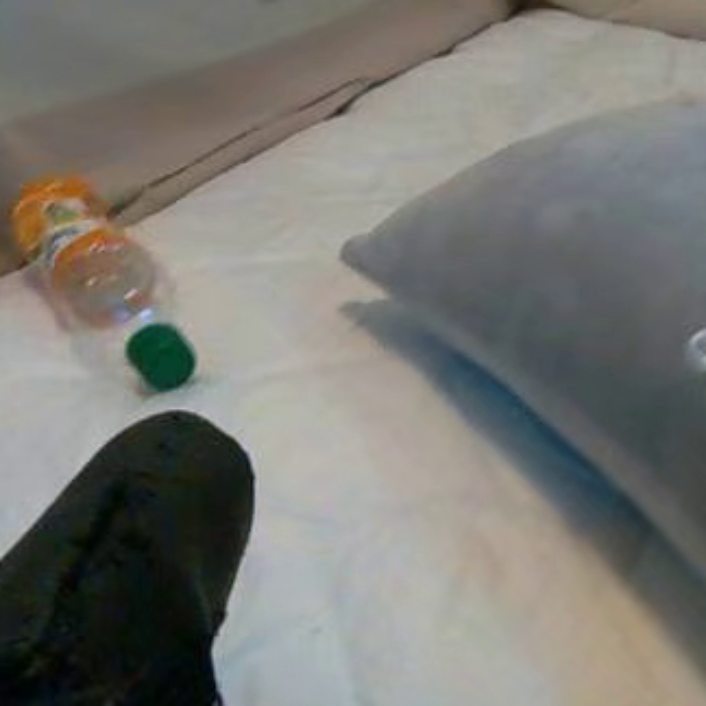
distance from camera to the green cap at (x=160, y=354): 0.428 metres.
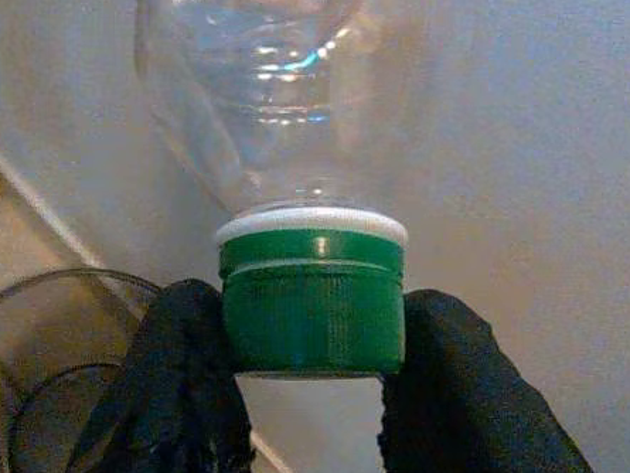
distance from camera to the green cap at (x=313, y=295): 0.076 metres.
